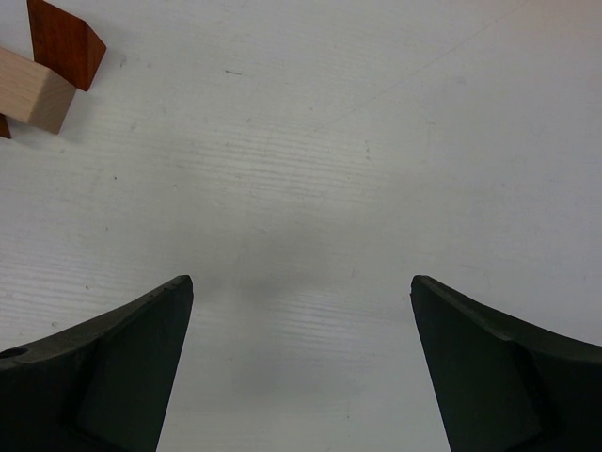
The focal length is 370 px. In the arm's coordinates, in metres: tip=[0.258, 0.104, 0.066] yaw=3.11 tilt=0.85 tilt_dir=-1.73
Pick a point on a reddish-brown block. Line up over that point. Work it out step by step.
Reddish-brown block: pixel (68, 47)
Spot straight below the gripper: (287, 256)
Offset right in the picture ≈ -0.115 m
Offset up in the picture ≈ 0.111 m
Picture right, in the arm's axes = (cos(yaw), sin(yaw)) = (cos(3.11), sin(3.11)) = (-1.000, 0.032)
Picture up, in the arm's axes = (-sin(yaw), cos(yaw)) = (-0.032, -1.000)
Move = offset right * picture right + offset up * picture up = -0.115 * (-1.000, 0.032) + 0.111 * (-0.032, -1.000) = (0.111, -0.115) m
Target = tip + move = (0.258, 0.104) + (0.111, -0.115) = (0.369, -0.011) m
Length of the move = sqrt(0.111^2 + (-0.115)^2) = 0.160 m
Already lined up (within 0.02 m)? 0.160 >= 0.02, so no
